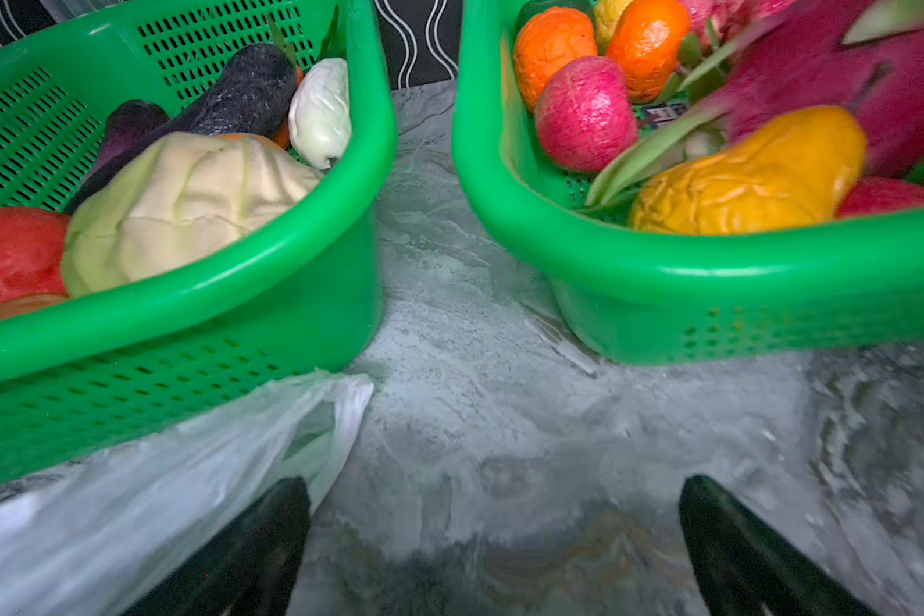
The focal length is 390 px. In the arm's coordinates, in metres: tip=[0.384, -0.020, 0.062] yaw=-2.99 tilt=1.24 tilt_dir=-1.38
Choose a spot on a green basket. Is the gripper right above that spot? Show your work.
Green basket: pixel (70, 378)
Going straight down, the gripper lands at: (514, 555)
Offset right in the picture ≈ -0.131 m
Offset up in the picture ≈ 0.037 m
Picture right, in the arm's axes = (cos(yaw), sin(yaw)) = (cos(-2.99), sin(-2.99)) = (-0.989, -0.151)
Picture up, in the arm's axes = (-sin(yaw), cos(yaw)) = (0.151, -0.989)
Move = offset right * picture right + offset up * picture up = -0.131 * (-0.989, -0.151) + 0.037 * (0.151, -0.989) = (0.135, -0.017) m
Goal = tip + move = (0.384, -0.020) + (0.135, -0.017) = (0.519, -0.037) m
Length of the move = sqrt(0.135^2 + (-0.017)^2) = 0.136 m
Lined up (within 0.02 m)? 0.136 >= 0.02, so no
